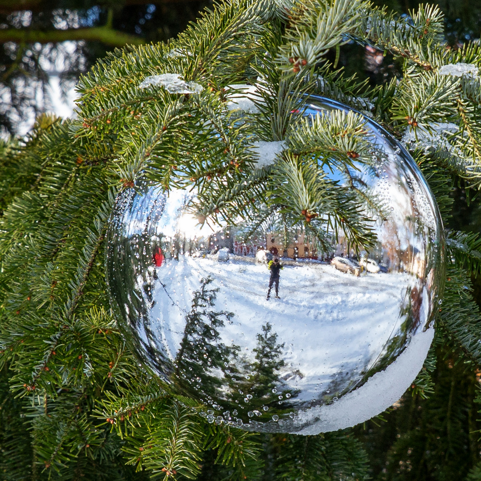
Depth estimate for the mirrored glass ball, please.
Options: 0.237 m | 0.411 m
0.411 m
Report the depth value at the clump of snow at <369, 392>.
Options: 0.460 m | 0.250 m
0.460 m
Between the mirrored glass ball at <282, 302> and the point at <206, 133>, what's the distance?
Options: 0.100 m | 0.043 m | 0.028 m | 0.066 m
0.100 m
